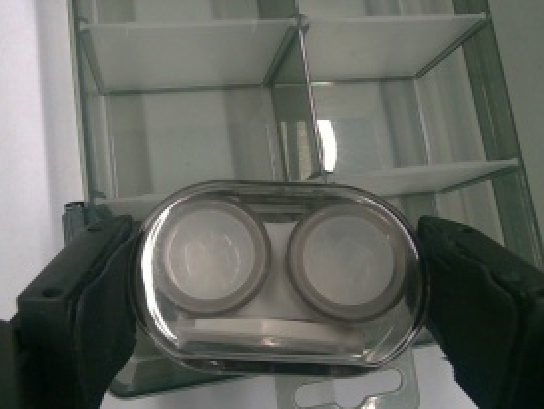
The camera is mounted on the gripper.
The distance from the camera to the surface at 345,118 comes out to eighteen centimetres.
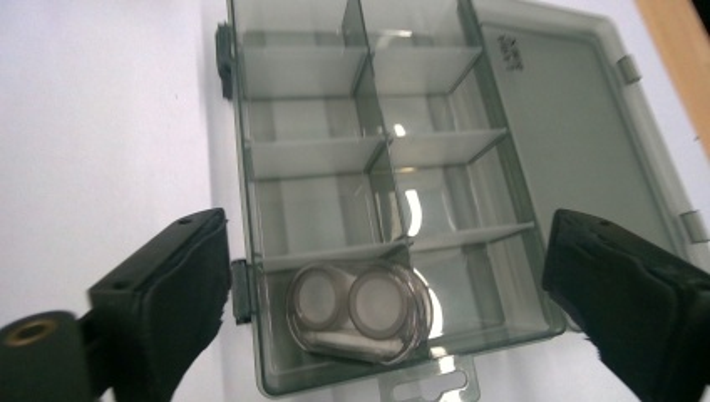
The distance from the camera to the surface at 633,54 comes out to twenty-eight centimetres.
